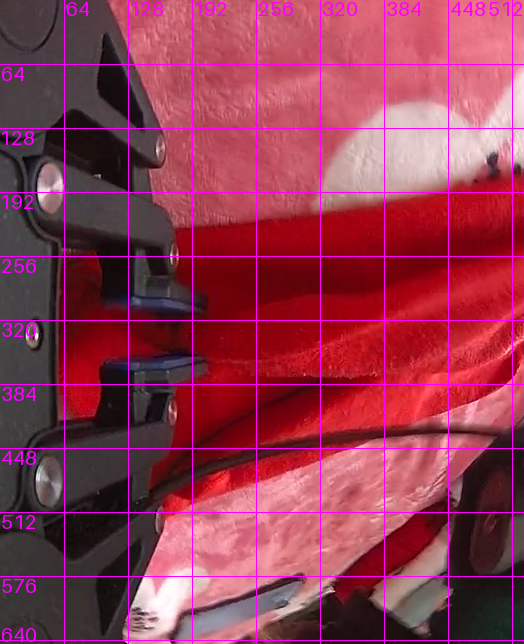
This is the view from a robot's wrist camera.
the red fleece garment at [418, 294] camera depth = 17 centimetres.
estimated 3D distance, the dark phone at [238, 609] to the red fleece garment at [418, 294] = 46 centimetres.
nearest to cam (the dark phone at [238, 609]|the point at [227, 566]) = The point at [227, 566].
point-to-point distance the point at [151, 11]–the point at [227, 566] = 40 centimetres.
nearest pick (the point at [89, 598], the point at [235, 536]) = The point at [89, 598].
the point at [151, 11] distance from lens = 10 centimetres.
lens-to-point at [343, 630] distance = 17 centimetres.
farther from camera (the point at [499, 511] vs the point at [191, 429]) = The point at [191, 429].
